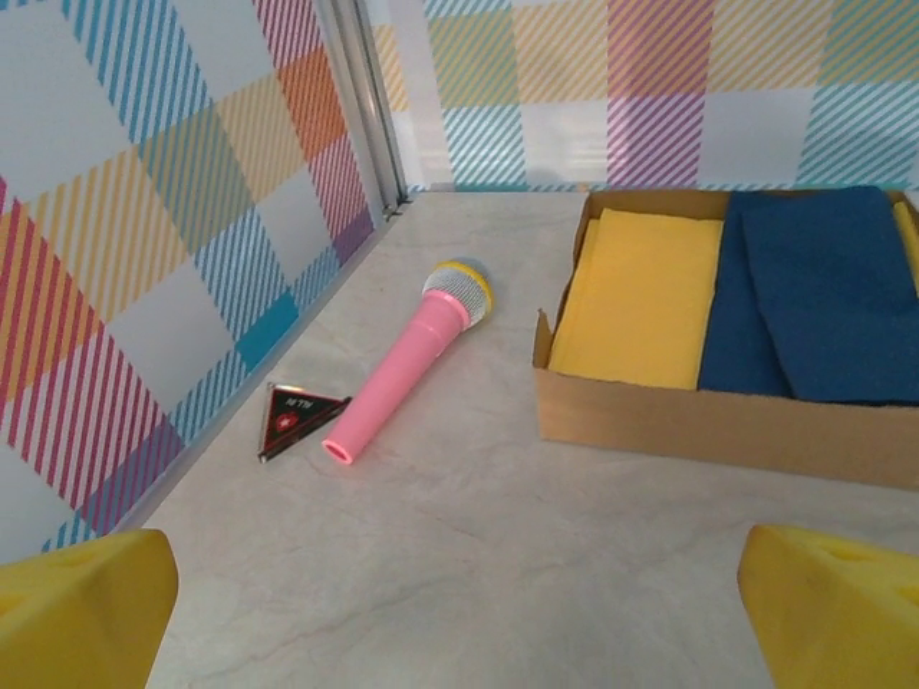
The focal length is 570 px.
how far forward along the approach axis is the pink microphone at x=409, y=361 relative to the finger tips
Roughly is fine.
26 centimeters

lateral offset of the pink microphone at x=409, y=361 from the gripper fingers? Roughly is fine.
3 centimeters to the left

